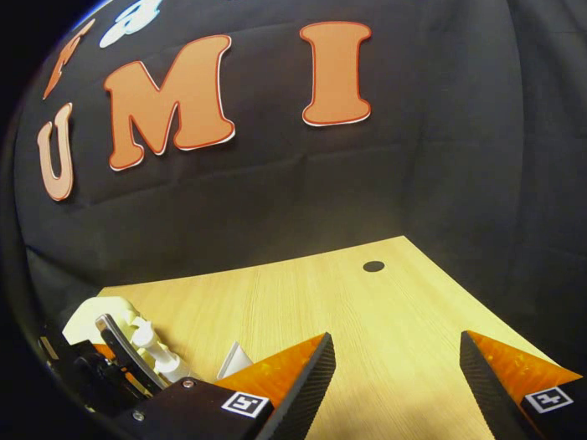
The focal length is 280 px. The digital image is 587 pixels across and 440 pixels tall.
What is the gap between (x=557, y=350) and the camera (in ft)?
1.390

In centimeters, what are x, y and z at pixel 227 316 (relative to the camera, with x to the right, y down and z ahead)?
(-15.9, 23.0, 54.4)

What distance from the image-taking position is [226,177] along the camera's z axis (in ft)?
2.044

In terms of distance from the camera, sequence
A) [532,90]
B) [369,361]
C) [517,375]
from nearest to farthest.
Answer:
[517,375] < [369,361] < [532,90]

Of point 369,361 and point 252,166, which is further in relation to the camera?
point 252,166

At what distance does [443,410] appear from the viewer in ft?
0.702

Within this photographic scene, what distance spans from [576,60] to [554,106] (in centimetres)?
16.3

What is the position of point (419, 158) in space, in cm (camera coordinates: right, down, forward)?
(32.5, -19.0, 63.5)

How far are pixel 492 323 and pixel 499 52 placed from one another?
0.727 meters

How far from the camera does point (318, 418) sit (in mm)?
263

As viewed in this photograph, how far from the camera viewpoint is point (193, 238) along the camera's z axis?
695mm

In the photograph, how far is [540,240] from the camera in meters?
0.479

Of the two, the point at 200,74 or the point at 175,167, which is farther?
the point at 175,167

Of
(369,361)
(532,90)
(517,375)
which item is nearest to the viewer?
(517,375)

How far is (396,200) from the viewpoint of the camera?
0.684 metres

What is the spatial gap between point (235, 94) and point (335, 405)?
2.173 feet

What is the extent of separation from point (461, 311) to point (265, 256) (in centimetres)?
51.5

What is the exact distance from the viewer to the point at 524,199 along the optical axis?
51.2 cm

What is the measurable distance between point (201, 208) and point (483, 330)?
669mm

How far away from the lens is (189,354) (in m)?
0.443

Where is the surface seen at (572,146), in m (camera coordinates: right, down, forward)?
(0.600, -0.204, 0.333)

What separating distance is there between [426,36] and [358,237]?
66.0cm
